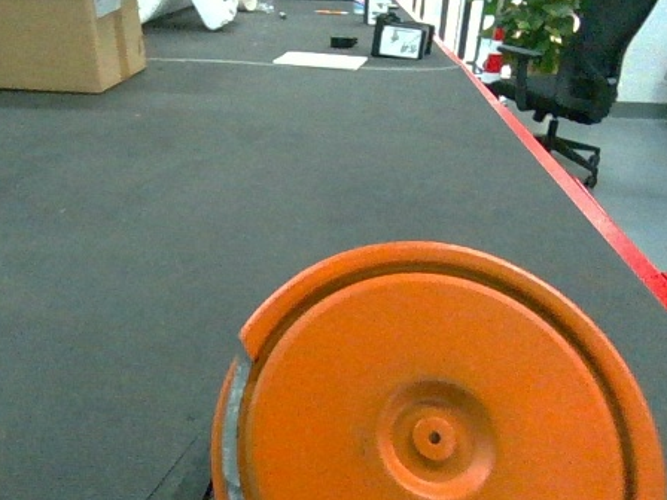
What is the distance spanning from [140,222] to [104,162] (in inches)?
8.40

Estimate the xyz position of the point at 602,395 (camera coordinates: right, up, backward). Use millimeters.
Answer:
(29, -16, -66)

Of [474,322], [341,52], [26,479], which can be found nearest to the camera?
[474,322]

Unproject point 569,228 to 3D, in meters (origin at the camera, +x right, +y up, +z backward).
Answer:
(0.278, 0.025, -0.724)

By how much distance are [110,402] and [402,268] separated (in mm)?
390

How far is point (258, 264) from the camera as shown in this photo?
59.7 centimetres

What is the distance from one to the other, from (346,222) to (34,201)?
14.68 inches

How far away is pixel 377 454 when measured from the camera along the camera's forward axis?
0.066 metres

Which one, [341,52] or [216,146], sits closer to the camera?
[216,146]

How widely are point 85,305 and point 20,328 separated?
0.056 metres

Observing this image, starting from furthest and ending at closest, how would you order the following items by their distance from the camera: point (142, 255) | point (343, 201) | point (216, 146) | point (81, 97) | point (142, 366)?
point (81, 97) > point (216, 146) > point (343, 201) > point (142, 255) > point (142, 366)

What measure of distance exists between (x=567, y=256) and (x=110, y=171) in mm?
582

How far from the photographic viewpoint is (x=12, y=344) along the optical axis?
0.456 m

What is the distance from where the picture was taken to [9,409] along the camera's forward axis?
0.391 meters

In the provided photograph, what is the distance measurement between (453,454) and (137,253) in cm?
57.8

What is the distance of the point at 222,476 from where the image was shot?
0.066 m

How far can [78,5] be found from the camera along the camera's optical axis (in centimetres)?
107.6

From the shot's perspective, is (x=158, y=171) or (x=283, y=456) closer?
(x=283, y=456)

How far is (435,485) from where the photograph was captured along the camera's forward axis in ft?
0.216

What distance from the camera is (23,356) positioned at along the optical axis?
0.443 m

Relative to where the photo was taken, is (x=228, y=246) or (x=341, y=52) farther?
(x=341, y=52)

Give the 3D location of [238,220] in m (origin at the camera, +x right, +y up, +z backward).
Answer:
(-0.109, 0.033, -0.687)

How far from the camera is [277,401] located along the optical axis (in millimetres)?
67
